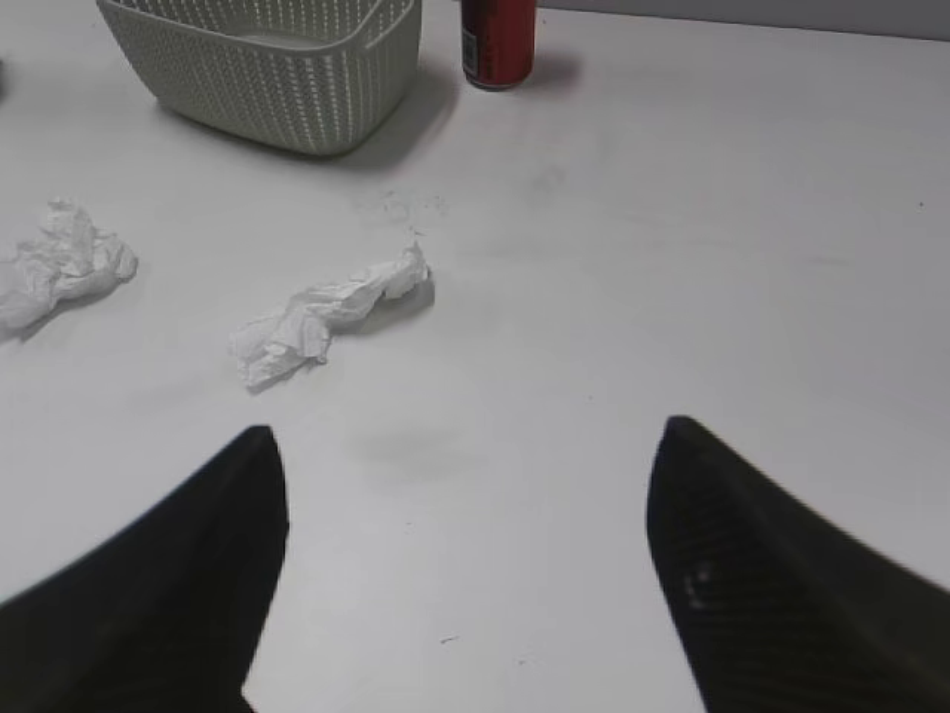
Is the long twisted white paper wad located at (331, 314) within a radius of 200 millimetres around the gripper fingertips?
No
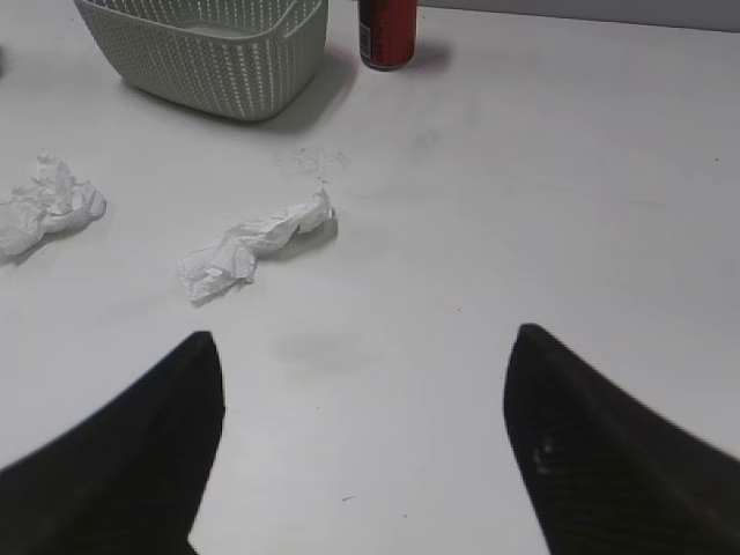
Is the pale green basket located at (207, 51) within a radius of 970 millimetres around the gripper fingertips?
Yes
